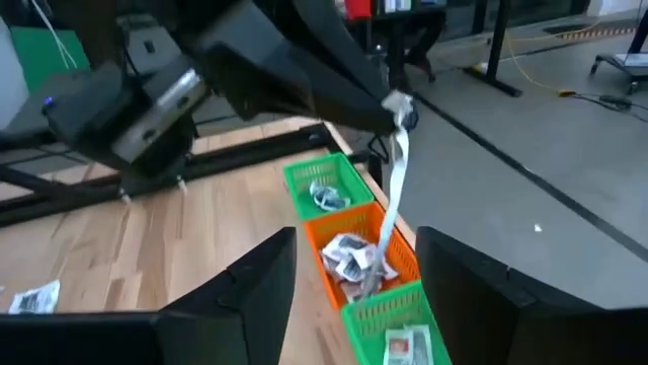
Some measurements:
Prompt: need to line up on the white packet at (399, 338), how much each way
Give it in metres.
Response: 0.066 metres right, 0.234 metres down

Prompt: How far ahead along the tool axis is the green basket at (397, 308) from the TCP, in metres?
Response: approx. 0.200 metres

Prompt: Is the green basket at (397, 308) sitting left or right of the fingertips?
Response: right

Prompt: Range to the orange basket at (358, 221), in metres?
Response: approx. 0.488 metres

Prompt: Looking at the wrist camera feed, what's the up/down separation between the green basket at (397, 308) and the gripper's pointing line, in metres?
Response: 0.207 metres down

Prompt: Does the TCP fall short of the white packet at (399, 338) after 0.3 metres along its heading?
Response: no

